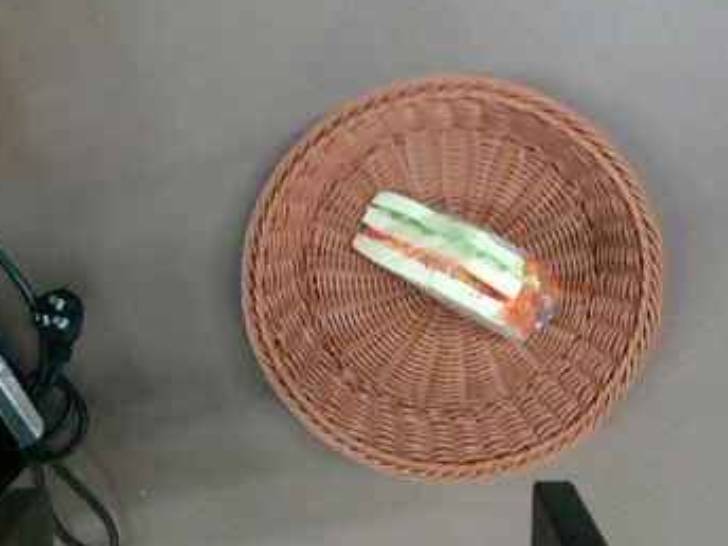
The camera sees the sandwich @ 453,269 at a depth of 0.52 metres.
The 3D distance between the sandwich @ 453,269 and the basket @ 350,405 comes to 0.16 metres.
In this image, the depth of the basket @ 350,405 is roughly 0.63 metres.
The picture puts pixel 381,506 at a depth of 0.68 metres.
